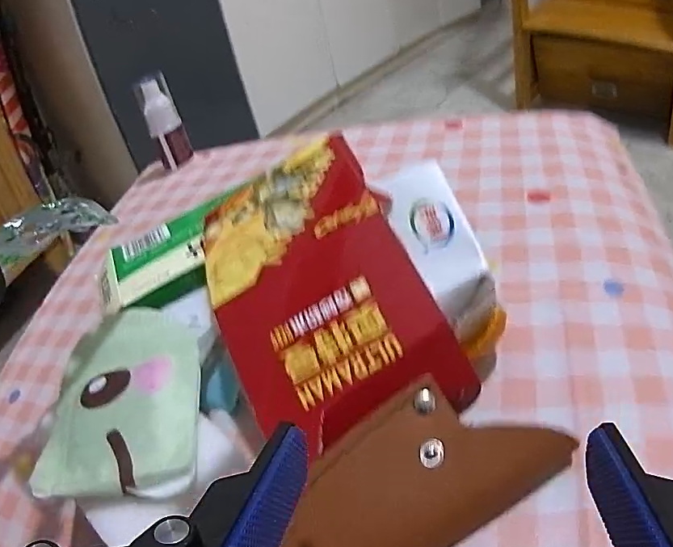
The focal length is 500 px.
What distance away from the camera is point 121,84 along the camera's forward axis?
3.303 feet

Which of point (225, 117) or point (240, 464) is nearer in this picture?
point (240, 464)

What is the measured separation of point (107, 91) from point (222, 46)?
344 mm

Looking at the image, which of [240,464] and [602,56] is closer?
[240,464]

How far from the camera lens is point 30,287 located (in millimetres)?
1298

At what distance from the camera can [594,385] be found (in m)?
0.18

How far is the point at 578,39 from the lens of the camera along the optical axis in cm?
110.7

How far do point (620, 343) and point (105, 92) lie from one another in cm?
111.4

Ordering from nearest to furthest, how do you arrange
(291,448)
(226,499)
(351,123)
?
(226,499) < (291,448) < (351,123)

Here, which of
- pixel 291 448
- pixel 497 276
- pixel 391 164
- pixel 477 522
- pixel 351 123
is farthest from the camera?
pixel 351 123

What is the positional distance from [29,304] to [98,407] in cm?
130.1

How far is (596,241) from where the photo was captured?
0.25 m

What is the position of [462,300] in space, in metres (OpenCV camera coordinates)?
(0.045, 0.010, 0.176)

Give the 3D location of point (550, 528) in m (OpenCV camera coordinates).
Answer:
(0.071, 0.090, 0.146)

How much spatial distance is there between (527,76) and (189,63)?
35.24 inches

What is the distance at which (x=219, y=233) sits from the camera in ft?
0.77

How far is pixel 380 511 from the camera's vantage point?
150mm

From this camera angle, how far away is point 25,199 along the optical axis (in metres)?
1.04

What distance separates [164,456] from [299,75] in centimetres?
143.3

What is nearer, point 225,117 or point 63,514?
point 63,514

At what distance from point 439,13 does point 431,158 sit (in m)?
1.90

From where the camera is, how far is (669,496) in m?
0.07

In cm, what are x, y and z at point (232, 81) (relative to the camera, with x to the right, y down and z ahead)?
(-29.7, -51.0, 125.3)
